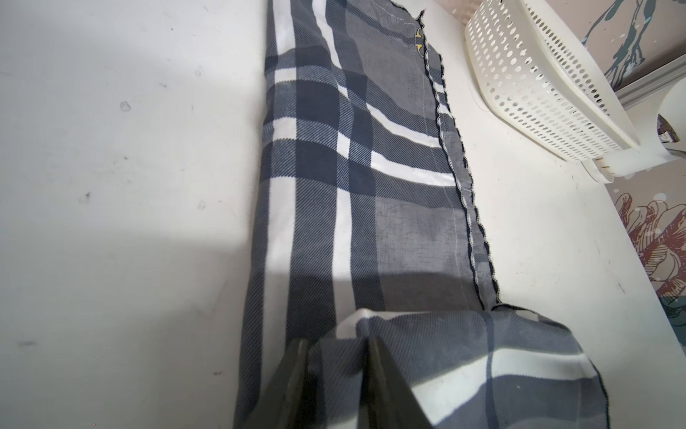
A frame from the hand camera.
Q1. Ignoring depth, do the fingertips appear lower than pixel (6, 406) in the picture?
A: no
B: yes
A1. A

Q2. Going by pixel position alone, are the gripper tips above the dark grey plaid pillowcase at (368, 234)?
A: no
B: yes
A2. A

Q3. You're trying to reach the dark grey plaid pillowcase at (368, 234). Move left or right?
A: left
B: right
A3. B

